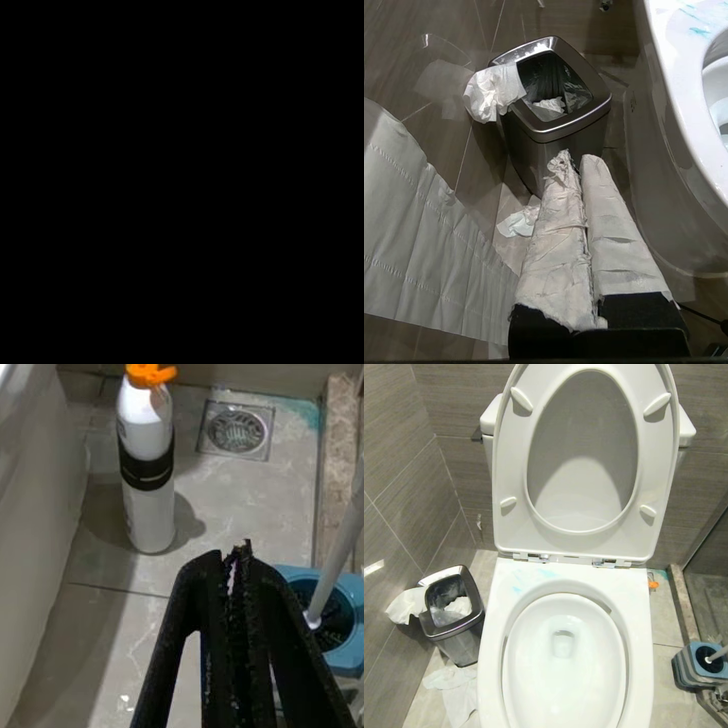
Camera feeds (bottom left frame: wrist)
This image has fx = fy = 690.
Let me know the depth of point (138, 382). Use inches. about 26.7 inches
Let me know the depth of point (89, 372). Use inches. about 43.0 inches
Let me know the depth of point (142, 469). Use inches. about 29.3 inches
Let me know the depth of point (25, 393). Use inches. about 20.5 inches
